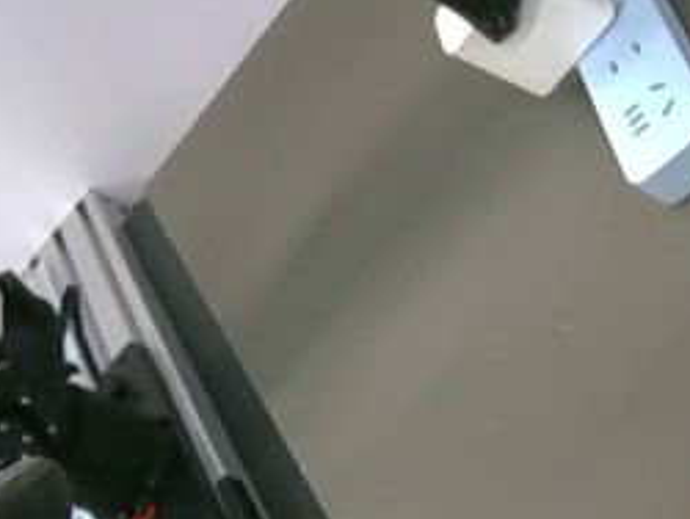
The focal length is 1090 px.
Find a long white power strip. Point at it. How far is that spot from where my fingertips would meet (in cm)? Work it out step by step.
Where the fingertips would meet: at (392, 482), depth ≈ 14.9 cm
Long white power strip: at (674, 133), depth ≈ 43.0 cm
Ahead = object depth - fingertip depth = 43.0 - 14.9 = 28.1 cm
Right of the fingertips ≈ 10.5 cm
Down from the fingertips ≈ -10.0 cm
Distance = √(ahead² + right² + down²) = √(28.1² + 10.5² + (-10.0)²) = 31.6 cm
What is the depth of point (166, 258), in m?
0.724
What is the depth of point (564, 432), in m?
0.440
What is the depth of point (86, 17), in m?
0.776
